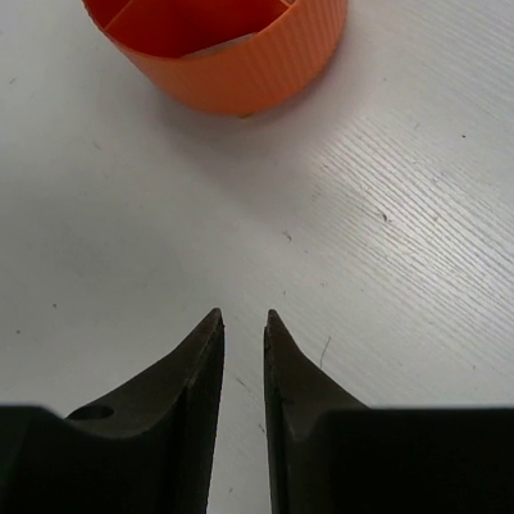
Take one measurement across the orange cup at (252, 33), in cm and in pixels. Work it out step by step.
Real size: about 13.7 cm
Edges: (103, 33), (342, 33)
Apparent size = 342 - 103 = 239 px
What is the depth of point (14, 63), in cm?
40.1
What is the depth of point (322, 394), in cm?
8.7
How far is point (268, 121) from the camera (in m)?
0.338
